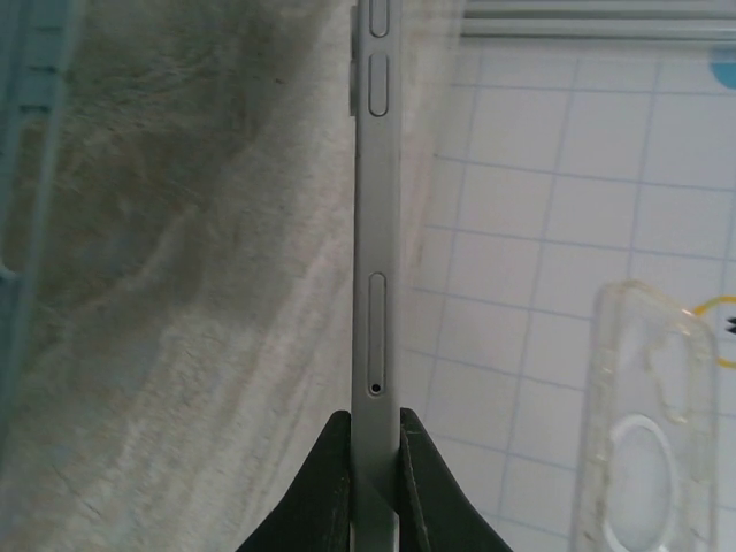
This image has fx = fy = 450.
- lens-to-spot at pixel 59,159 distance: 73 mm
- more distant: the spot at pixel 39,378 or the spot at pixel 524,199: the spot at pixel 524,199
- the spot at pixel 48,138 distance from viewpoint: 70 mm
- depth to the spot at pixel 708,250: 425 mm
